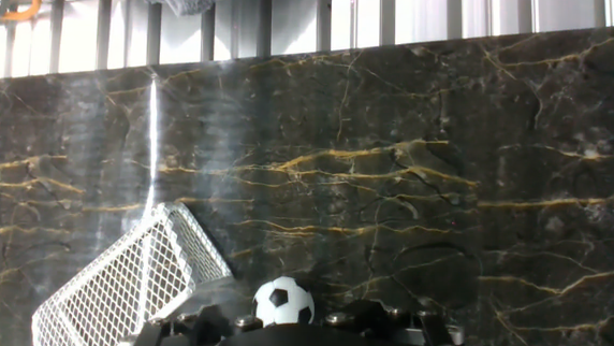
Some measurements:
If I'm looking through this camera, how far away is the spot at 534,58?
28.1 centimeters

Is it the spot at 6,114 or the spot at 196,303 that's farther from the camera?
the spot at 6,114

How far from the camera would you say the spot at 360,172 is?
29.5 centimeters

